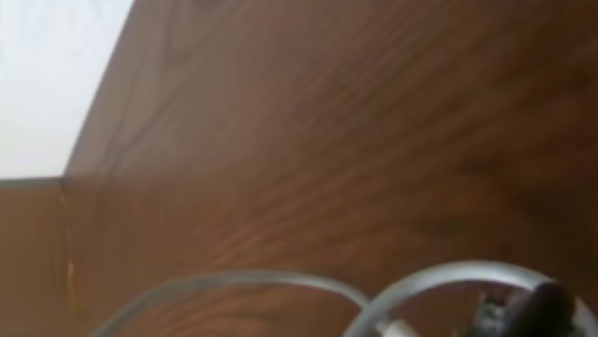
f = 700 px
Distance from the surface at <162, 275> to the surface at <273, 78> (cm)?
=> 27.6
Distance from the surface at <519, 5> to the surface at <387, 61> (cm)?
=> 7.8
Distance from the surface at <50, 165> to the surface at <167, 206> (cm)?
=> 45.9
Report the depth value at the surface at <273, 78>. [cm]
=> 44.2
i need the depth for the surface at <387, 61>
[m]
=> 0.346
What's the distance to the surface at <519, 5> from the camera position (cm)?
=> 27.9
